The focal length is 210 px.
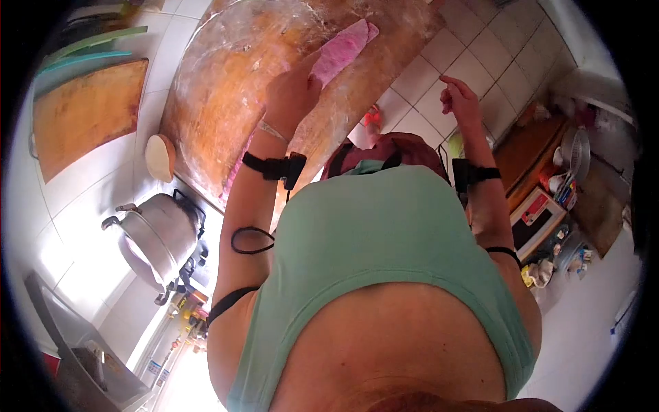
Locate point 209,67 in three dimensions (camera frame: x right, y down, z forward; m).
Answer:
(-0.334, -0.395, 0.430)

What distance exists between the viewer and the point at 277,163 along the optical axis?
0.345 m

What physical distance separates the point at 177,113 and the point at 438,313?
80.6 centimetres

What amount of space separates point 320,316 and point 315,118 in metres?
0.433

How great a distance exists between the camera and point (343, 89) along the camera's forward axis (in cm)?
42.6

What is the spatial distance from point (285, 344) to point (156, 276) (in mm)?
609

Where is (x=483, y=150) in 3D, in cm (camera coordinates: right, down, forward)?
(31.3, -11.4, 32.6)

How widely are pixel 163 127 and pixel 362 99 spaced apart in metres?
0.685

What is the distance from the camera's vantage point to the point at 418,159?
15.96 inches

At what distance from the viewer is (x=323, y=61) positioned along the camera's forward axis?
0.367 meters

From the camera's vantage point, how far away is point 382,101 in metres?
1.174

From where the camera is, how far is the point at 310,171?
55.7 cm

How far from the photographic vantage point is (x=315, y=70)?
0.373 m

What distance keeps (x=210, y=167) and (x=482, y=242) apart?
0.762 m

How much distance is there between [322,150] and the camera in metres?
0.518

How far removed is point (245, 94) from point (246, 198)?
0.324 metres

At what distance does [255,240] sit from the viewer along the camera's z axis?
1.158 feet

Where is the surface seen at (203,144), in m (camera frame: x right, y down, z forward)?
(-0.394, -0.199, 0.567)
